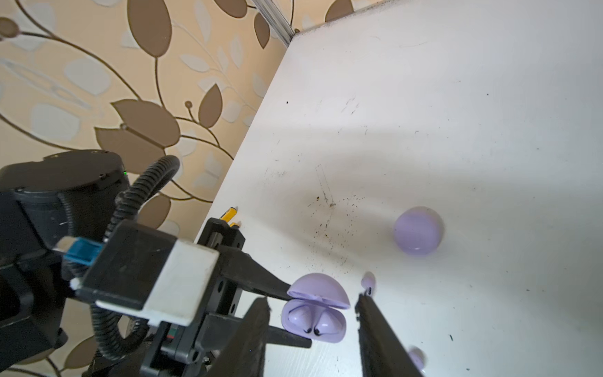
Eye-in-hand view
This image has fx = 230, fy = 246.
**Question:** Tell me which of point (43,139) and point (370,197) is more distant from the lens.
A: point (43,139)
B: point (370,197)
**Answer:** A

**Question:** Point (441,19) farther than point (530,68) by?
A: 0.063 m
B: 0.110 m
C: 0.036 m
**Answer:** B

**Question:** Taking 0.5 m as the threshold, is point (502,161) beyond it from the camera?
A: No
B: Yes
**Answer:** A

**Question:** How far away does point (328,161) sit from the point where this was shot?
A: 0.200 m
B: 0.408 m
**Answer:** B

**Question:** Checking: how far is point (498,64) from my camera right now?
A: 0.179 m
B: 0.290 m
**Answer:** B

